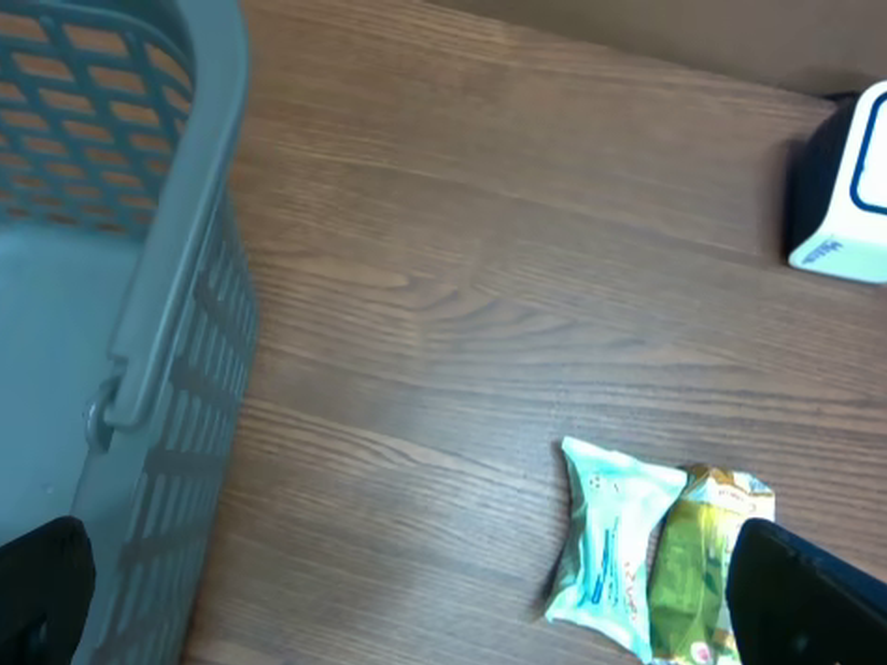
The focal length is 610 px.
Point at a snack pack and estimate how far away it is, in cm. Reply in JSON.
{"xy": [628, 488], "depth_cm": 41.5}
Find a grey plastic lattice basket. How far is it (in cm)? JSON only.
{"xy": [30, 305], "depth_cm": 45.5}
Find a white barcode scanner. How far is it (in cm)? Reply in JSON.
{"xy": [880, 180], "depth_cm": 42.6}
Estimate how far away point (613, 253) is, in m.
0.485
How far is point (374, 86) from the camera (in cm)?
51.9
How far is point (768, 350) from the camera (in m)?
0.467
